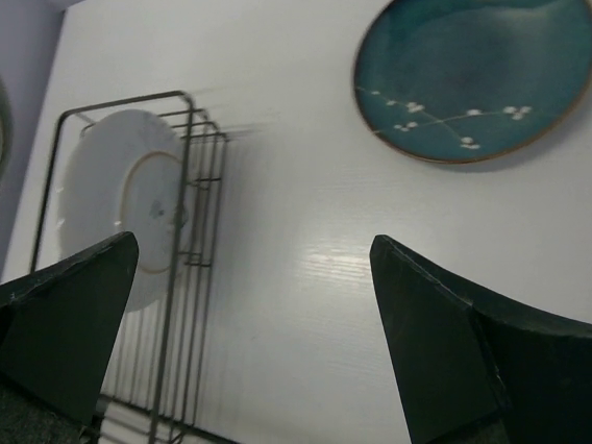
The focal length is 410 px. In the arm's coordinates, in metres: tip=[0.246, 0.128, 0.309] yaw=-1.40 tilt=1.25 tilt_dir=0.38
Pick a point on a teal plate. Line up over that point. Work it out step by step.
Teal plate: pixel (474, 63)
Where the gripper would land: (426, 292)
Offset right in the picture ≈ 0.073 m
Offset up in the picture ≈ 0.219 m
Picture right, in the arm's axes = (cos(yaw), sin(yaw)) = (cos(-1.40), sin(-1.40)) = (0.170, -0.985)
Picture up, in the arm's axes = (-sin(yaw), cos(yaw)) = (0.985, 0.170)
Move = offset right · picture right + offset up · picture up = 0.073 · (0.170, -0.985) + 0.219 · (0.985, 0.170) = (0.228, -0.035) m
Goal = tip + move = (0.246, 0.128) + (0.228, -0.035) = (0.474, 0.093) m
Distance to move = √(0.228² + (-0.035)²) = 0.231 m
Lined up to begin with (within 0.02 m)? 0.231 ≥ 0.02, so no
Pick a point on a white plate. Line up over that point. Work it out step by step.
White plate: pixel (125, 167)
Where the gripper would land: (426, 292)
Offset right in the picture ≈ -0.218 m
Offset up in the picture ≈ 0.111 m
Picture right, in the arm's axes = (cos(yaw), sin(yaw)) = (cos(-1.40), sin(-1.40)) = (0.170, -0.985)
Picture up, in the arm's axes = (-sin(yaw), cos(yaw)) = (0.985, 0.170)
Move = offset right · picture right + offset up · picture up = -0.218 · (0.170, -0.985) + 0.111 · (0.985, 0.170) = (0.072, 0.234) m
Goal = tip + move = (0.246, 0.128) + (0.072, 0.234) = (0.318, 0.362) m
Distance to move = √(0.072² + 0.234²) = 0.245 m
Lined up to begin with (within 0.02 m)? 0.245 ≥ 0.02, so no
